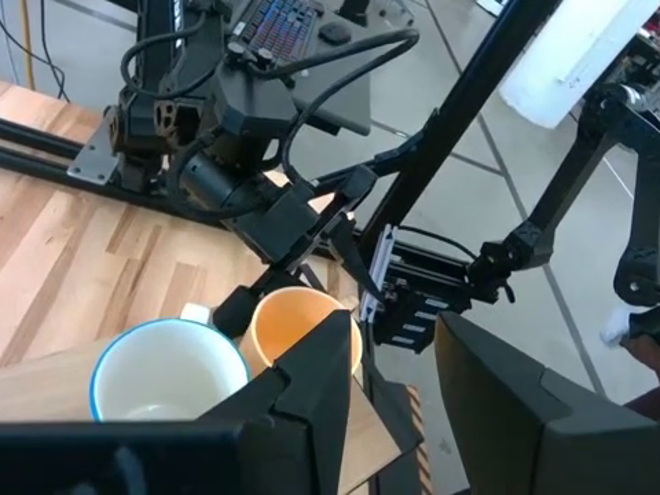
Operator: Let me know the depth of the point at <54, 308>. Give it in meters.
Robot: 0.51
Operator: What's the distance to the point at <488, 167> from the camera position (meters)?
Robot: 3.43
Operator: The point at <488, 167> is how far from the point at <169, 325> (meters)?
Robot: 3.49
